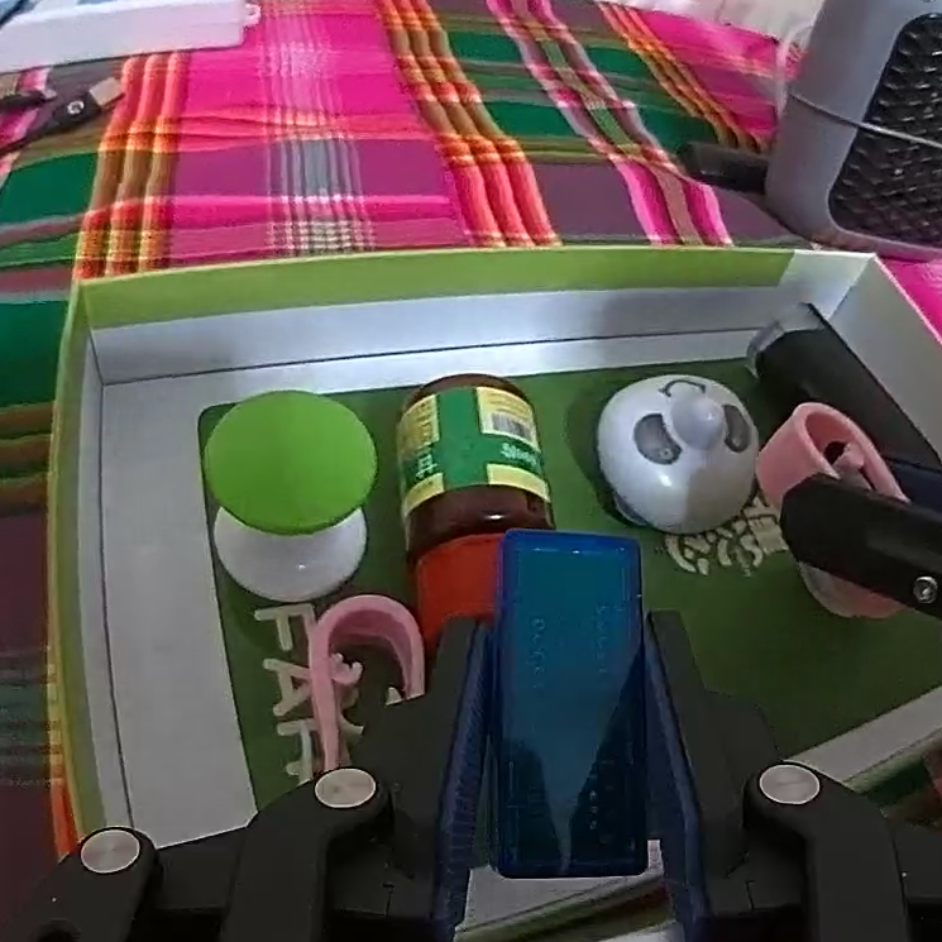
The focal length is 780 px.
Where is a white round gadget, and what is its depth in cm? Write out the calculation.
Pixel: (679, 440)
Edges: (678, 374), (678, 532)
Apparent span = 532 − 374 = 158 px
True span ≈ 3.9 cm
Distance = focal length × true span / apparent span = 780 × 3.9 / 158 = 19.3 cm
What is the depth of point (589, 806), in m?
0.101
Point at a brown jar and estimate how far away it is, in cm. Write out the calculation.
Pixel: (468, 446)
Edges: (399, 476), (540, 449)
Apparent span = √((540 − 399)² + (476 − 449)²) = 144 px
True span ≈ 2.9 cm
Distance = focal length × true span / apparent span = 780 × 2.9 / 144 = 15.7 cm
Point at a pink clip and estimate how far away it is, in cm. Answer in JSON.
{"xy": [369, 617], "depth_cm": 14.1}
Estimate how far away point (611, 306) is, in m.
0.217
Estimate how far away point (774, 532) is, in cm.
20.1
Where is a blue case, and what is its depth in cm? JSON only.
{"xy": [567, 629], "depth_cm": 10.9}
